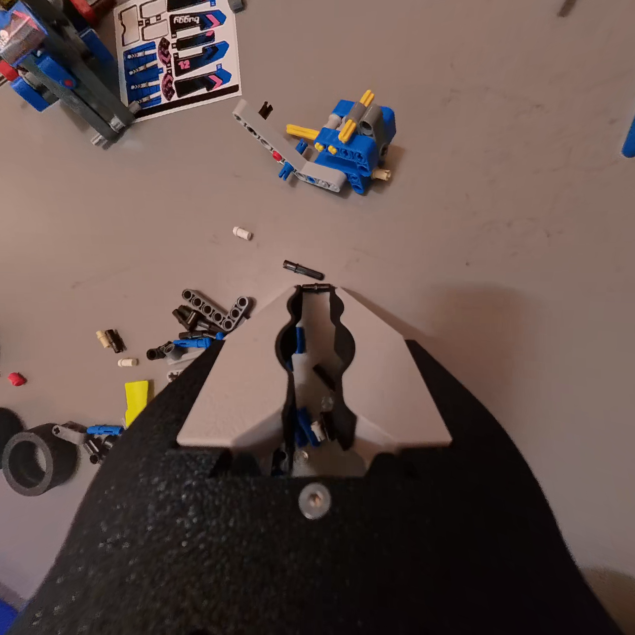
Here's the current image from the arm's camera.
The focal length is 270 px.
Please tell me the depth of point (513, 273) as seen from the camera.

13.8cm.

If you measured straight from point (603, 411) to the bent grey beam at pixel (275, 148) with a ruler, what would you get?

21.3cm.

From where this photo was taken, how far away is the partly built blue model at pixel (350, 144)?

12.0cm.

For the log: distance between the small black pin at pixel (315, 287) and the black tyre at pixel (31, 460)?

23.1cm.

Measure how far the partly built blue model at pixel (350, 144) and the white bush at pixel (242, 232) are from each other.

7.6cm.

